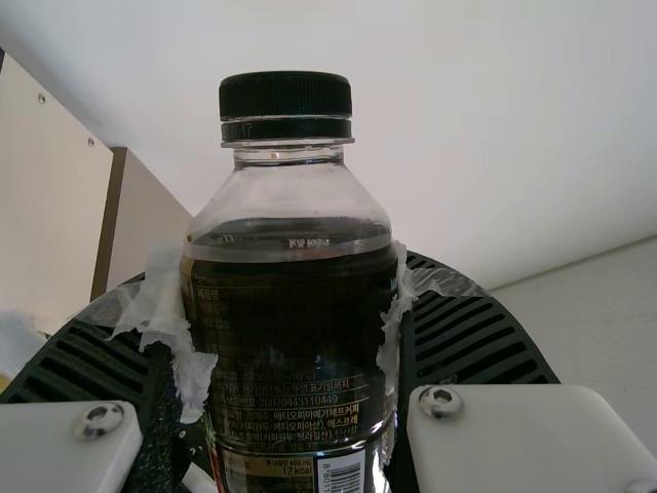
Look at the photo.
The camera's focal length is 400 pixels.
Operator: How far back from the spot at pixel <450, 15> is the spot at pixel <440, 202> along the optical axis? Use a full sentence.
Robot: The range offset of the spot at pixel <440, 202> beyond the spot at pixel <450, 15> is 35.2cm.
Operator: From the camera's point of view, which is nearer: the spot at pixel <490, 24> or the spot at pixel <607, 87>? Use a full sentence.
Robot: In the comparison between the spot at pixel <490, 24> and the spot at pixel <607, 87>, the closer to the camera is the spot at pixel <490, 24>.
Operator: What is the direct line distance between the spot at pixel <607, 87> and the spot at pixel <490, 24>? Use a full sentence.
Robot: In the real scene, the spot at pixel <607, 87> and the spot at pixel <490, 24> are separated by 22.3cm, point to point.
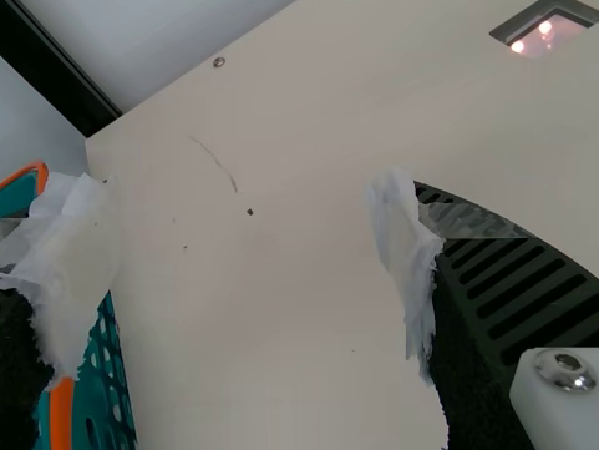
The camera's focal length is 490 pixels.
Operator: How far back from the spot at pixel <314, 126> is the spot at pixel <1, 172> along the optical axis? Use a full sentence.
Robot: The range offset of the spot at pixel <1, 172> beyond the spot at pixel <314, 126> is 15.5cm.
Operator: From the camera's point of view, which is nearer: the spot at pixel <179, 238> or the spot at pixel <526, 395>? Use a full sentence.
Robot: In the comparison between the spot at pixel <179, 238> and the spot at pixel <526, 395>, the closer to the camera is the spot at pixel <526, 395>.
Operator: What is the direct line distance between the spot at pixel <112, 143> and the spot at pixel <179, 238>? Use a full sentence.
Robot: In the real scene, the spot at pixel <112, 143> and the spot at pixel <179, 238> are separated by 17.4cm, point to point.
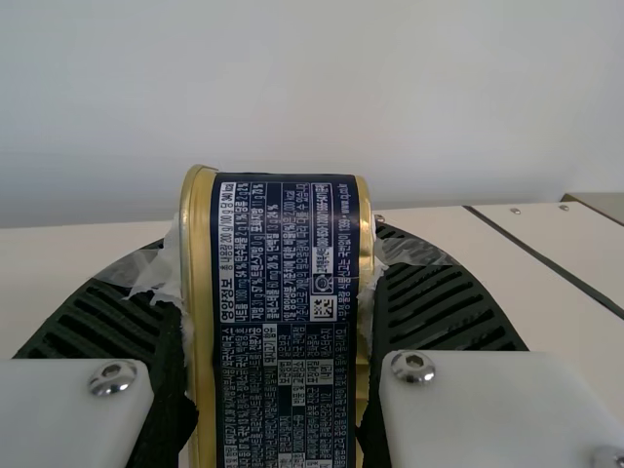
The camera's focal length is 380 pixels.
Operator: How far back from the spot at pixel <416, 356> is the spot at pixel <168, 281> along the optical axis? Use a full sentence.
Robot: The range offset of the spot at pixel <168, 281> beyond the spot at pixel <416, 356> is 3.2cm.
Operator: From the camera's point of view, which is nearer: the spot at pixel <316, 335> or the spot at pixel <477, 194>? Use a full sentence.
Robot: In the comparison between the spot at pixel <316, 335> and the spot at pixel <477, 194>, the closer to the camera is the spot at pixel <316, 335>.
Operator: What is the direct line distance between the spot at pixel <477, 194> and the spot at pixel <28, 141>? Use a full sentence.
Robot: In the real scene, the spot at pixel <477, 194> and the spot at pixel <28, 141> are separated by 58.9cm, point to point.
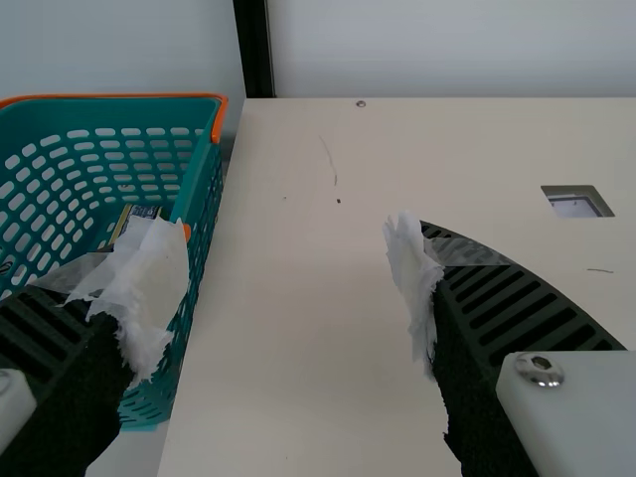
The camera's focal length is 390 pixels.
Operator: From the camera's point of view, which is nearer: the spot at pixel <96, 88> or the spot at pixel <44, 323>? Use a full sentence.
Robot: In the comparison between the spot at pixel <96, 88> and the spot at pixel <44, 323>, the closer to the camera is the spot at pixel <44, 323>.
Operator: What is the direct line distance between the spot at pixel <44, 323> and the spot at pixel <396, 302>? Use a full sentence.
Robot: In the real scene, the spot at pixel <44, 323> and the spot at pixel <396, 302> are separated by 29.2cm, point to point.
